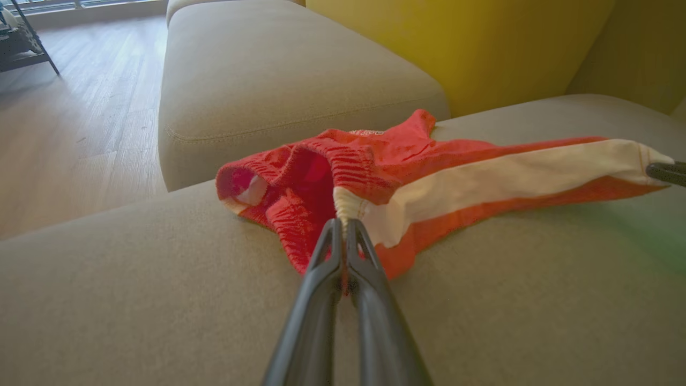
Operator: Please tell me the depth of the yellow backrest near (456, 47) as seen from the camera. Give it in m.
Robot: around 0.548 m
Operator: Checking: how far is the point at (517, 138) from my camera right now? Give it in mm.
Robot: around 318 mm
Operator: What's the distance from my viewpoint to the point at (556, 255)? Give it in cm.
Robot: around 19.1 cm
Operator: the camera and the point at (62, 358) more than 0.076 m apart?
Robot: yes
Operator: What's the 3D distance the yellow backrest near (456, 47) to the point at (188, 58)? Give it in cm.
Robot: around 58.5 cm
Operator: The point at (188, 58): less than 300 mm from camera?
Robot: no
